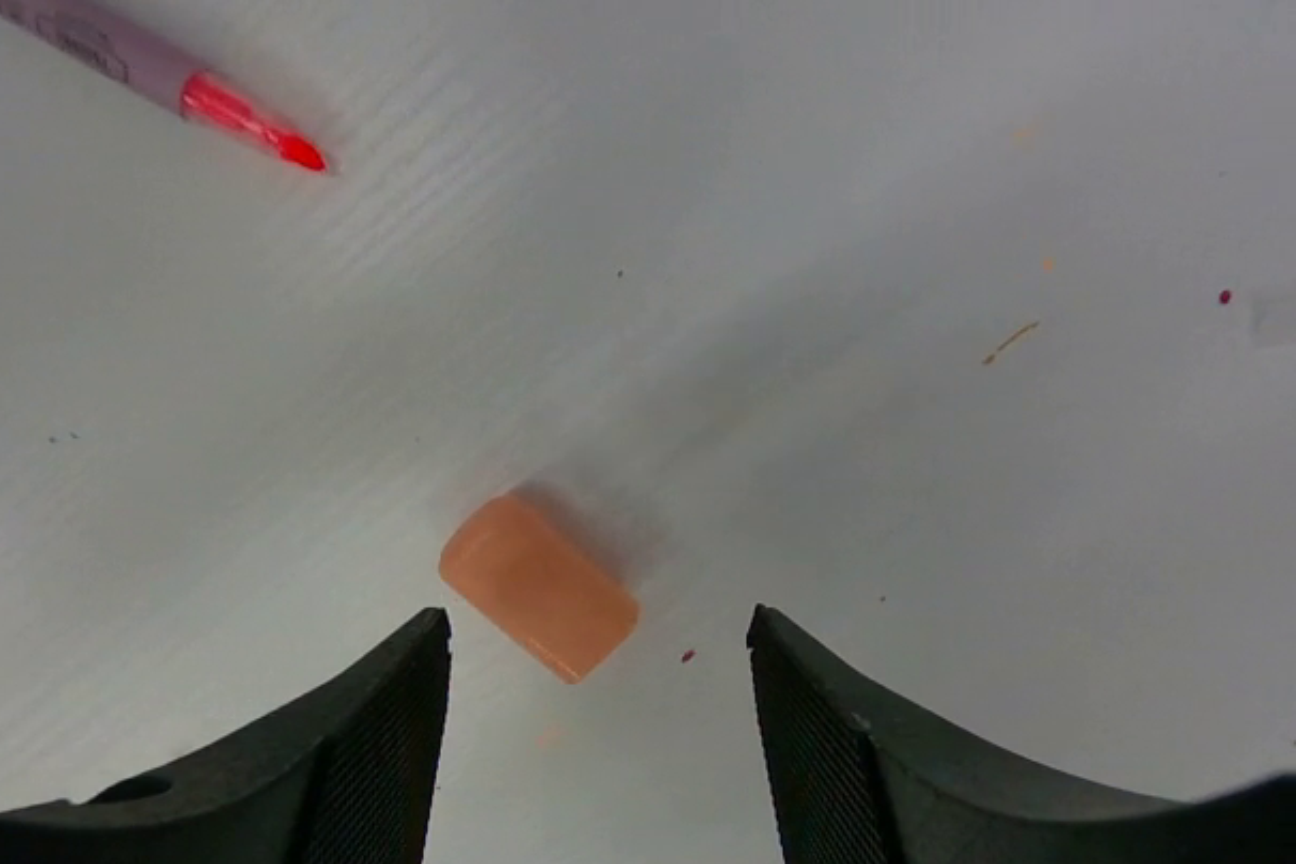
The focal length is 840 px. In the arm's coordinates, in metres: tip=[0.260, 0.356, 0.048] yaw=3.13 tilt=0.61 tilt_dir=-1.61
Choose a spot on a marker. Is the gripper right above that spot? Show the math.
Marker: pixel (125, 52)
Going straight down, the gripper lands at: (595, 576)
Gap right in the image ~ -0.085 m
Gap up in the image ~ 0.102 m
Image right, in the arm's axes = (cos(yaw), sin(yaw)) = (cos(3.13), sin(3.13)) = (-1.000, 0.012)
Image up, in the arm's axes = (-sin(yaw), cos(yaw)) = (-0.012, -1.000)
Move = gap right * image right + gap up * image up = -0.085 * (-1.000, 0.012) + 0.102 * (-0.012, -1.000) = (0.084, -0.103) m
Target = tip + move = (0.260, 0.356) + (0.084, -0.103) = (0.344, 0.253) m
Length of the move = sqrt(0.084**2 + (-0.103)**2) = 0.133 m
Lined up (within 0.02 m)? 0.133 >= 0.02, so no
